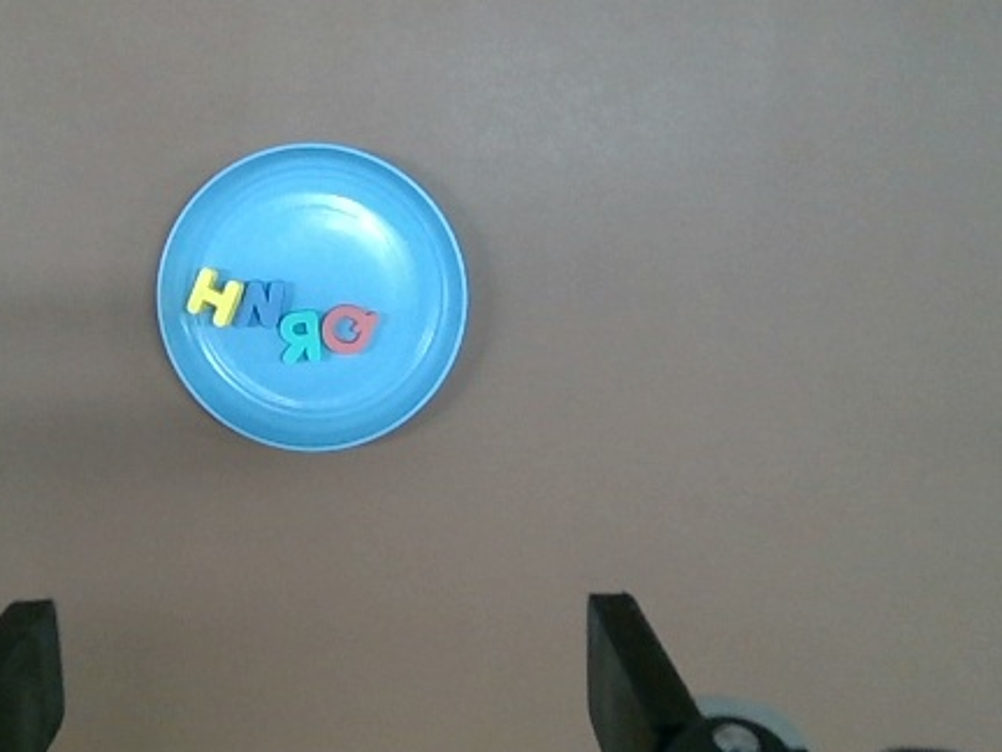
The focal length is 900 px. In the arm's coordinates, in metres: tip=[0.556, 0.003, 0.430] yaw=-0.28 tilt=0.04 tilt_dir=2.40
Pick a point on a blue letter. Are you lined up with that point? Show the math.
Blue letter: at (267, 307)
Going straight down, the gripper lands at: (387, 309)
Offset right in the picture ≈ -0.079 m
Offset up in the picture ≈ 0.002 m
Picture right, in the arm's axes = (cos(yaw), sin(yaw)) = (cos(-0.28), sin(-0.28)) = (0.961, -0.276)
Picture up, in the arm's axes = (-sin(yaw), cos(yaw)) = (0.276, 0.961)
Move = offset right × picture right + offset up × picture up = -0.079 × (0.961, -0.276) + 0.002 × (0.276, 0.961) = (-0.075, 0.024) m
Target = tip + move = (0.556, 0.003) + (-0.075, 0.024) = (0.481, 0.027) m
Length of the move = √((-0.075)² + 0.024²) = 0.079 m
Lined up (within 0.02 m)? 0.079 ≥ 0.02, so no
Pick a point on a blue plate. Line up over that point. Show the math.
Blue plate: at (335, 210)
Going straight down, the gripper lands at: (387, 309)
Offset right in the picture ≈ -0.033 m
Offset up in the picture ≈ 0.065 m
Picture right, in the arm's axes = (cos(yaw), sin(yaw)) = (cos(-0.28), sin(-0.28)) = (0.961, -0.276)
Picture up, in the arm's axes = (-sin(yaw), cos(yaw)) = (0.276, 0.961)
Move = offset right × picture right + offset up × picture up = -0.033 × (0.961, -0.276) + 0.065 × (0.276, 0.961) = (-0.014, 0.072) m
Target = tip + move = (0.556, 0.003) + (-0.014, 0.072) = (0.542, 0.075) m
Length of the move = √((-0.014)² + 0.072²) = 0.073 m
Lined up to begin with (within 0.02 m)? 0.073 ≥ 0.02, so no
